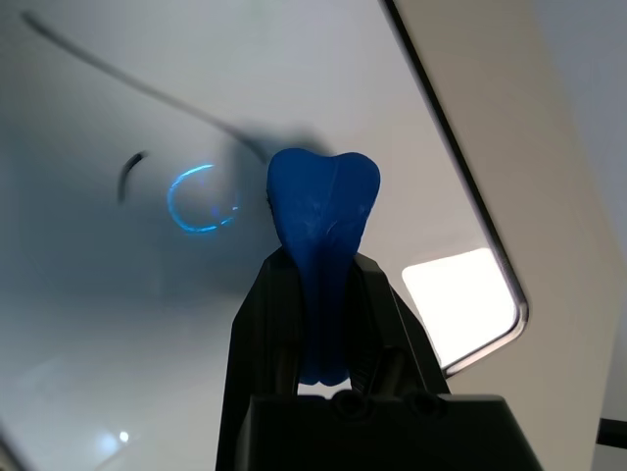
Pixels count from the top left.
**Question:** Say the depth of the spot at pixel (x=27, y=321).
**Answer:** 14.7 centimetres

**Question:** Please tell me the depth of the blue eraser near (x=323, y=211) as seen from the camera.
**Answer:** 12.0 centimetres

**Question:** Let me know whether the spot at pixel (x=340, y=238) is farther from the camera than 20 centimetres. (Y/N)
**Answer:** N

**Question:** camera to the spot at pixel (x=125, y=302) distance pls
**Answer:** 15.7 centimetres

